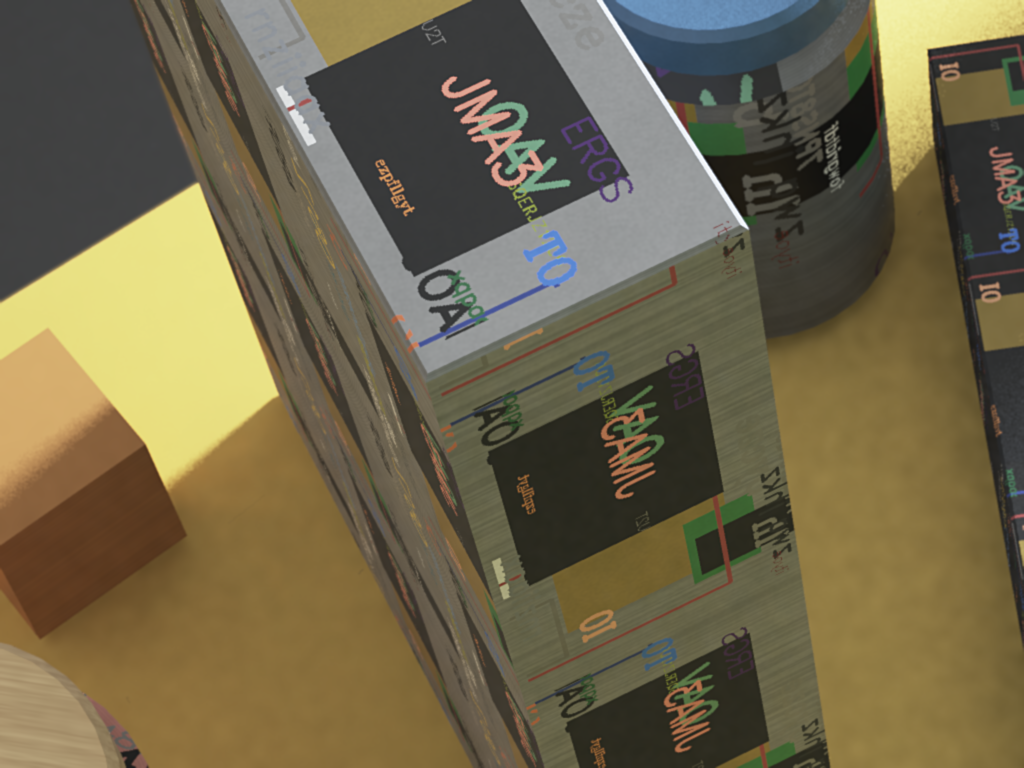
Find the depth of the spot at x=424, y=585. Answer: 659 mm from the camera.
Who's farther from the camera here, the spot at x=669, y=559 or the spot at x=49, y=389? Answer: The more distant is the spot at x=49, y=389.
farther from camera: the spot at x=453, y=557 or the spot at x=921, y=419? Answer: The spot at x=921, y=419 sits farther back.
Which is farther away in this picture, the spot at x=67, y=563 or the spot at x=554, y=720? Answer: I think the spot at x=67, y=563.
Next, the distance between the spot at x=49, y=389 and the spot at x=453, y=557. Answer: Just about 238 mm.
